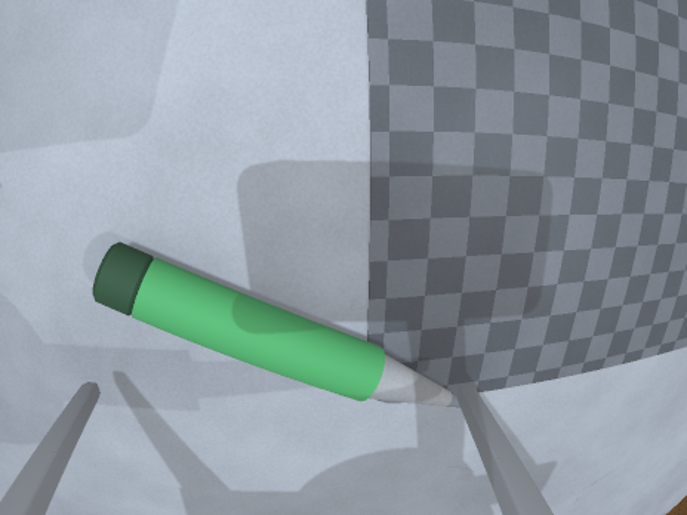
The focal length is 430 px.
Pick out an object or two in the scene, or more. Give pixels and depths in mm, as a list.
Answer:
- marker [255, 330]: 89 mm

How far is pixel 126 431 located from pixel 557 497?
182mm

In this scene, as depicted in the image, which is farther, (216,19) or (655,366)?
(655,366)

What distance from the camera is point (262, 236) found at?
0.315ft

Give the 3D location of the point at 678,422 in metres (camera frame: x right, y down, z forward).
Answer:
(0.168, 0.080, 0.157)

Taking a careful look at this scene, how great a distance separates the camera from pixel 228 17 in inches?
3.03

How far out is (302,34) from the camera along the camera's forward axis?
0.081 metres

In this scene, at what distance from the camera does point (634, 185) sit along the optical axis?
0.103 metres

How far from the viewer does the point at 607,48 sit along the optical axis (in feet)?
0.287

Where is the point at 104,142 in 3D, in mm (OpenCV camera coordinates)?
(-53, -26, 83)

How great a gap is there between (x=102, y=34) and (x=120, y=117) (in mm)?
20

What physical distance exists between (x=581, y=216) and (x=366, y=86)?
6.7 cm

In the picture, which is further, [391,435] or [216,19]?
[391,435]

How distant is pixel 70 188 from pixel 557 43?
0.121 m

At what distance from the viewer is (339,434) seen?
0.123 m

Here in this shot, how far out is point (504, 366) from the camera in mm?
120

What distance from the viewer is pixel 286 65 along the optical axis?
83 millimetres

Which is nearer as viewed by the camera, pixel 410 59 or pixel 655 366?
pixel 410 59
